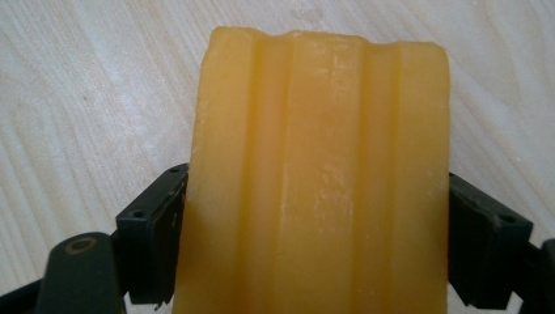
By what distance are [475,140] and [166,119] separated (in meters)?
0.120

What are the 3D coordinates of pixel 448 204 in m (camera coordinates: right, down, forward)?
(0.046, 0.013, 0.076)

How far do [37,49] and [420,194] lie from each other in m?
0.146

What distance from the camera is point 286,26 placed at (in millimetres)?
113

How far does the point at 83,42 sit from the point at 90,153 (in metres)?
0.045

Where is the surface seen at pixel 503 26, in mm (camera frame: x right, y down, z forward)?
(92, -53, 115)

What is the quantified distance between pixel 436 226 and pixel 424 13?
8.8 cm

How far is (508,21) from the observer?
115 mm

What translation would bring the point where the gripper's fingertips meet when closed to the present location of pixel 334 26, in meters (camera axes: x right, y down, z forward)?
(0.014, -0.058, 0.001)

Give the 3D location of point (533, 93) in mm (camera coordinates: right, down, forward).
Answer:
(102, -25, 112)

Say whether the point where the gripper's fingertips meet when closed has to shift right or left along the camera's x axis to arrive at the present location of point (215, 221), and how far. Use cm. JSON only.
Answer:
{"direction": "left", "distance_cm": 2.5}

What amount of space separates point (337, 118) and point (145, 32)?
8.7cm

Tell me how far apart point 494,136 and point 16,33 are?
19.2 cm

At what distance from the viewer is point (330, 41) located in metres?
0.076

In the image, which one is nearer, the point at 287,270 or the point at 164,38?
the point at 287,270

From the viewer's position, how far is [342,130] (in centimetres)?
7.4

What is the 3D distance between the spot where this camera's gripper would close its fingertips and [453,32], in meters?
0.084

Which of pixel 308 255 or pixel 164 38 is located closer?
pixel 308 255

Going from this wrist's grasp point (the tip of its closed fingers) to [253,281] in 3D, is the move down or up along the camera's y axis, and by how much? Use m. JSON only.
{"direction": "down", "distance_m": 0.025}

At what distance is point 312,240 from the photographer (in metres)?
0.072

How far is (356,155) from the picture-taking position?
74mm

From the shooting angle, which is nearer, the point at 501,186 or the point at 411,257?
the point at 411,257

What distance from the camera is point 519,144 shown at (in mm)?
111

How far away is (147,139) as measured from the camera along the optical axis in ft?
0.355

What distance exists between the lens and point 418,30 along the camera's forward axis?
114mm
